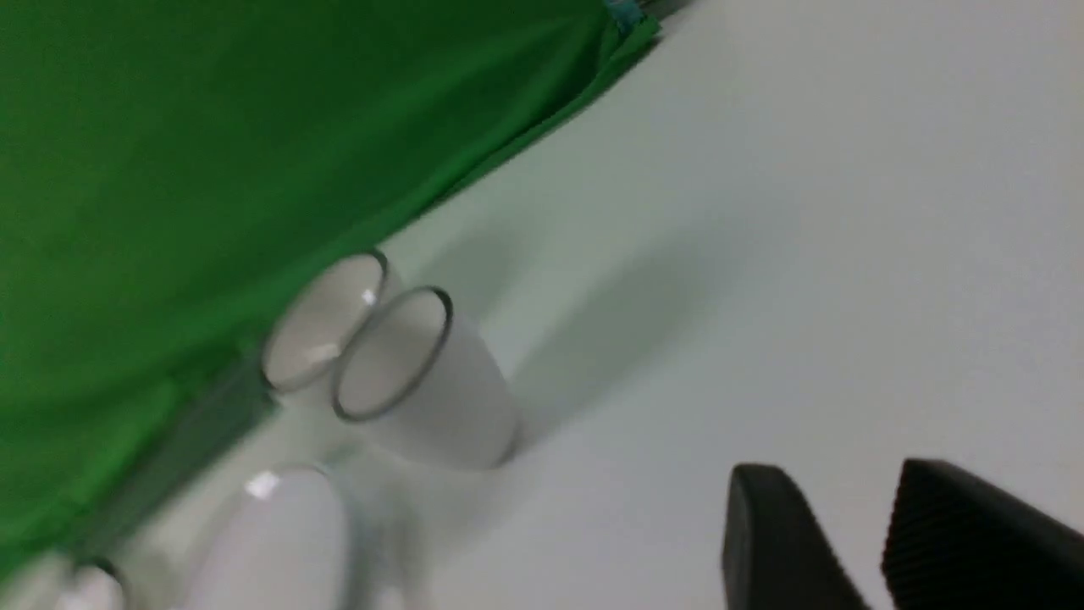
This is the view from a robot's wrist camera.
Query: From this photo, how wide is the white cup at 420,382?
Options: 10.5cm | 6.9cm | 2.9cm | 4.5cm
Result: 6.9cm
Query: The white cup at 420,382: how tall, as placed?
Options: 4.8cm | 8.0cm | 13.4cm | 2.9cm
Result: 8.0cm
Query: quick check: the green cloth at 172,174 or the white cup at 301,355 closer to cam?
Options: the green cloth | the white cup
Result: the white cup
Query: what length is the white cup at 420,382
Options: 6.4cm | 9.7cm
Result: 9.7cm
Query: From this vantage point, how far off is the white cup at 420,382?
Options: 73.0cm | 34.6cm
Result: 34.6cm
